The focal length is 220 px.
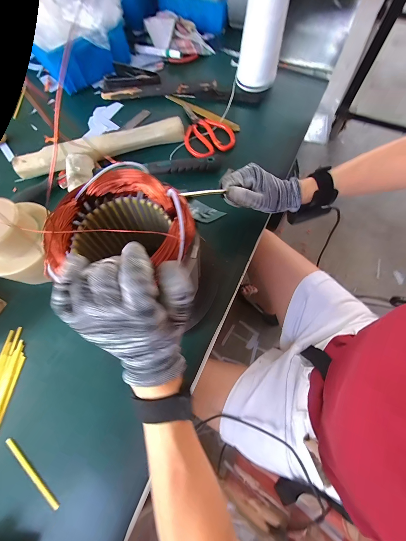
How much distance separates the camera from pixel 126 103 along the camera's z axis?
1.662ft

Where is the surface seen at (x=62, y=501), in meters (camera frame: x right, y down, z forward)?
(-0.176, 0.291, 0.280)

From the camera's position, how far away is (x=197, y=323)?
1.100 ft

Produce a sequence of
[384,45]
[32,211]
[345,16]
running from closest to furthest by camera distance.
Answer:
[32,211]
[345,16]
[384,45]

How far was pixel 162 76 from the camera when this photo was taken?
500 mm

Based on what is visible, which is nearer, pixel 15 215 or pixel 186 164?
pixel 15 215

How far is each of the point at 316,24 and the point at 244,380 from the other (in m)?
0.968

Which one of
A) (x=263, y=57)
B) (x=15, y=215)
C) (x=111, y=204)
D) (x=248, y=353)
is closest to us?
(x=111, y=204)

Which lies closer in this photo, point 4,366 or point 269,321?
point 4,366

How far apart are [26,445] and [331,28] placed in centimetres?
116.7

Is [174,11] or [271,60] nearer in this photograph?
[271,60]

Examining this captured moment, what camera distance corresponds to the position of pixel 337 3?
0.624m

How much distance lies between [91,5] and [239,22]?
31.9 cm

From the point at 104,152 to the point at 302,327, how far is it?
22.13 inches

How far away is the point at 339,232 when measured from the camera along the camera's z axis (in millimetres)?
1215

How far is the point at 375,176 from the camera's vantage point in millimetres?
313

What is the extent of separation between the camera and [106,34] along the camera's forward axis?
1.518 feet

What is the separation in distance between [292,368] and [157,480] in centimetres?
33.3

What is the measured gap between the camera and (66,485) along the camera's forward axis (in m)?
0.289

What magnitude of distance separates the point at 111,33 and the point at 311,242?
1088 millimetres

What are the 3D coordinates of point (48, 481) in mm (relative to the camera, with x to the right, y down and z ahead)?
(-200, 272, 287)

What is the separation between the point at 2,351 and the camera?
34.1cm

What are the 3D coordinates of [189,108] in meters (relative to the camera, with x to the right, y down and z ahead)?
(-0.029, -0.361, 0.494)
